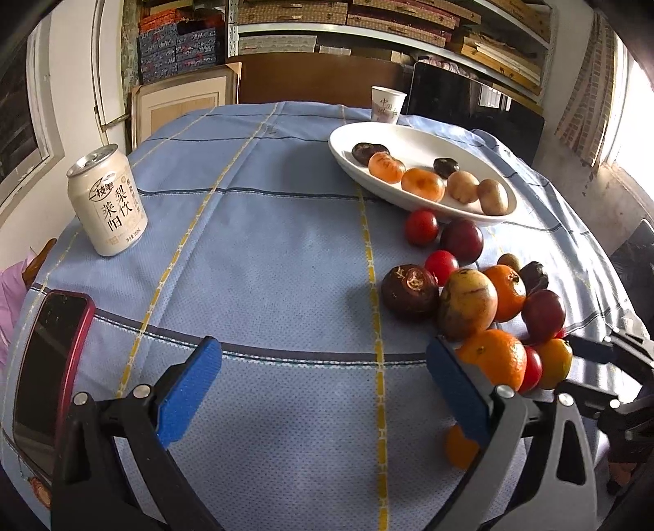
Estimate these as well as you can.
closer: point x=220, y=276 or point x=278, y=193 ... point x=220, y=276
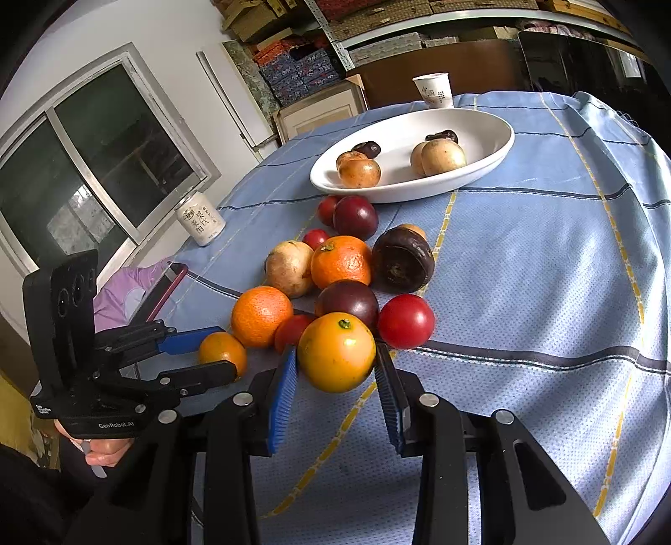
closer: point x=441, y=432 or point x=131, y=366 ... point x=441, y=432
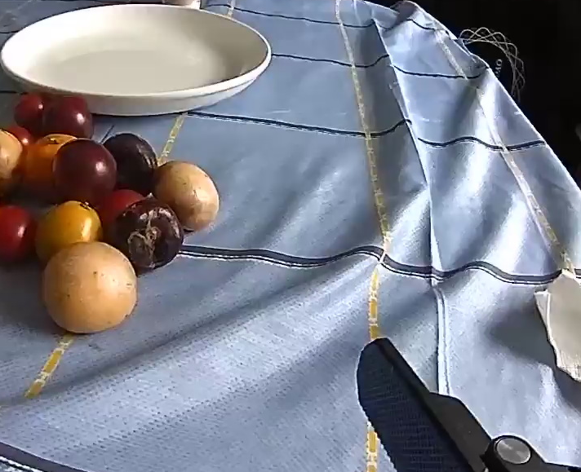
closer: point x=263, y=236 or point x=479, y=104 ... point x=263, y=236
